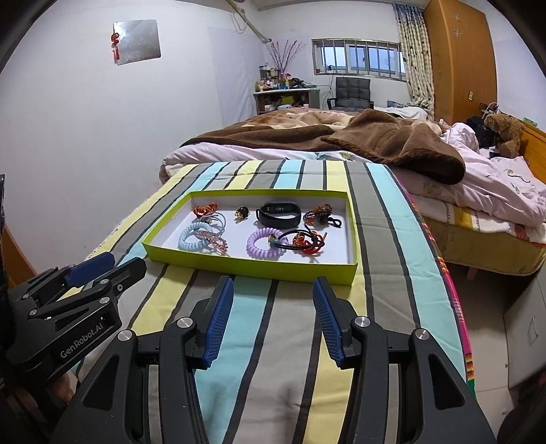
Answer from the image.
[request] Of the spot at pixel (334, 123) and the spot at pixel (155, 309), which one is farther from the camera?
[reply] The spot at pixel (334, 123) is more distant.
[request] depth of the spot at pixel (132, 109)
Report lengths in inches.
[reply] 40 inches or so.
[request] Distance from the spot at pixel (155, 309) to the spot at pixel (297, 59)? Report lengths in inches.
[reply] Around 120 inches.
